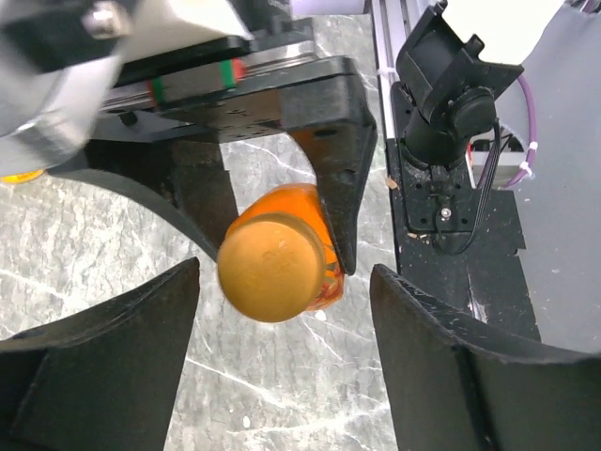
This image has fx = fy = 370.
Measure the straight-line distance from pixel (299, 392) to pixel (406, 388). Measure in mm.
about 229 mm
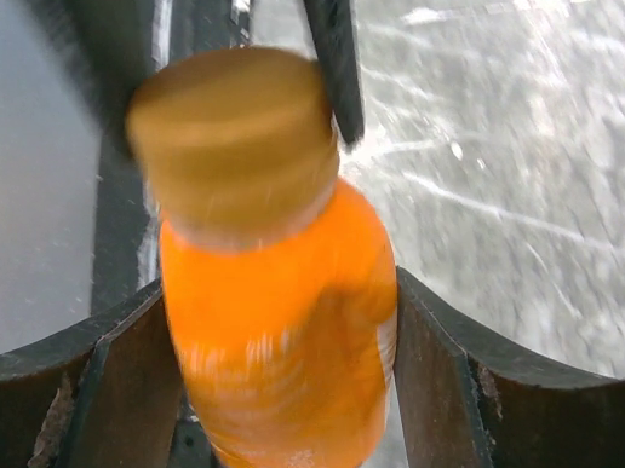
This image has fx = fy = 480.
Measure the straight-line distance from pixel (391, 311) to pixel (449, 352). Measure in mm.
about 37 mm
